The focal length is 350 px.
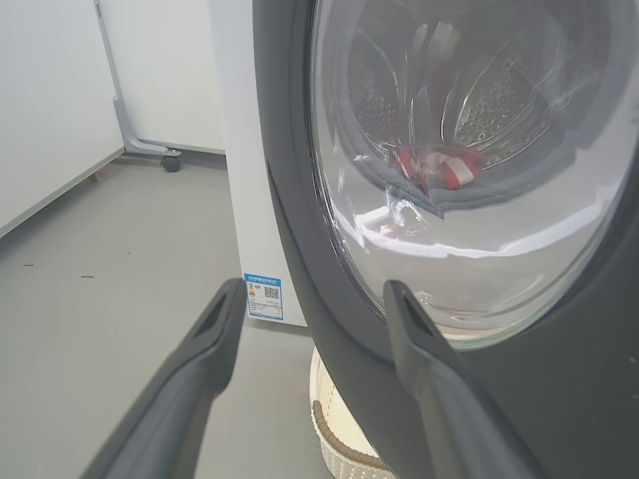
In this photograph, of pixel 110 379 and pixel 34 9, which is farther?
pixel 34 9

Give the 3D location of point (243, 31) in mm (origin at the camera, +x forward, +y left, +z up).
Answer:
(345, 77, 214)

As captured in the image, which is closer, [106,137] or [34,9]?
[34,9]

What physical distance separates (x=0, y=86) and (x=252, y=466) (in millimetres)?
878

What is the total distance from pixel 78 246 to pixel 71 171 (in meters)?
0.249

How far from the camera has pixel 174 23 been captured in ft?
2.842

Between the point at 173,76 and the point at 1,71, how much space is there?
0.388m

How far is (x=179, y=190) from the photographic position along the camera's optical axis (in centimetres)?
99.4

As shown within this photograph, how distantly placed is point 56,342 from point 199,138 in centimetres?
68.5

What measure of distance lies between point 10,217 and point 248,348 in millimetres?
651

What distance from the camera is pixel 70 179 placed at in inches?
35.57

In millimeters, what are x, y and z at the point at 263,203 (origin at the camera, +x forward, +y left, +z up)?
(461, 74, 47)

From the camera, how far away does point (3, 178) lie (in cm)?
72.2

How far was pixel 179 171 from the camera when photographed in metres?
1.085

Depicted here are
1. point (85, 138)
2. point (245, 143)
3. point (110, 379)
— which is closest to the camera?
point (245, 143)

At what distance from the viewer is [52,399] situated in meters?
0.498

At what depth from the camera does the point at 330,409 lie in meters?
0.470

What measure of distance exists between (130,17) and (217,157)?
44.8cm

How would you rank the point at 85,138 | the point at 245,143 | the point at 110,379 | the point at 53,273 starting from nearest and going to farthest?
the point at 245,143
the point at 110,379
the point at 53,273
the point at 85,138

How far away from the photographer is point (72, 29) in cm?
82.5

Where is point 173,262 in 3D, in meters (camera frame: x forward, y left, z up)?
(0.755, 0.319, -0.052)

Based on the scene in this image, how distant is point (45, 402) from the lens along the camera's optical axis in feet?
1.614
